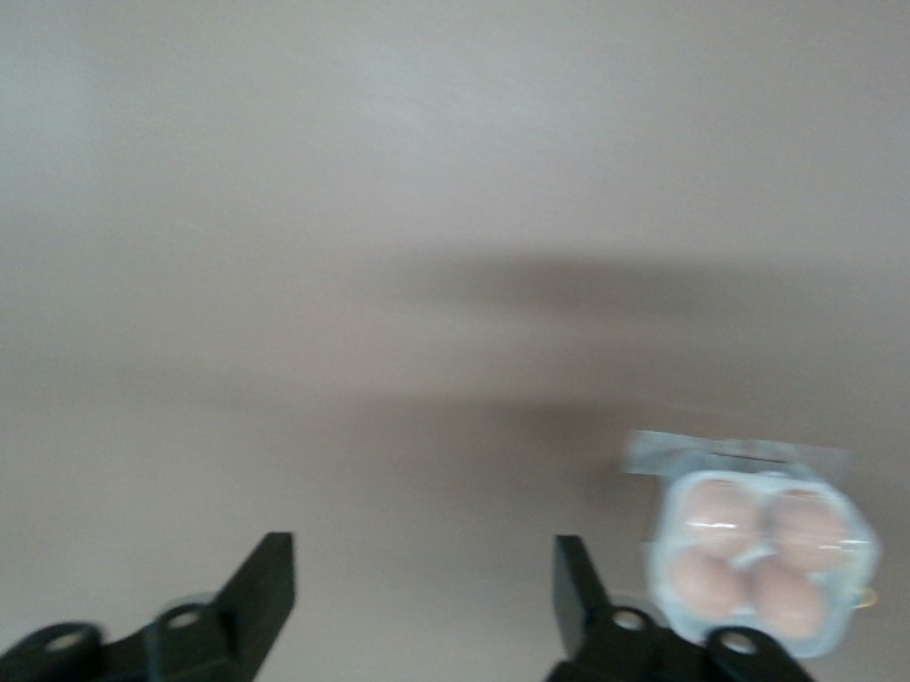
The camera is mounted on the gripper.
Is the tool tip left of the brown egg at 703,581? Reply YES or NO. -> YES
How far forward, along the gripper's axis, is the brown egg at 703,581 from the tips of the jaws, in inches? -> 6.3 inches
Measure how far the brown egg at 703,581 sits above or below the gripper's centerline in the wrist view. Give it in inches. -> 3.7 inches down
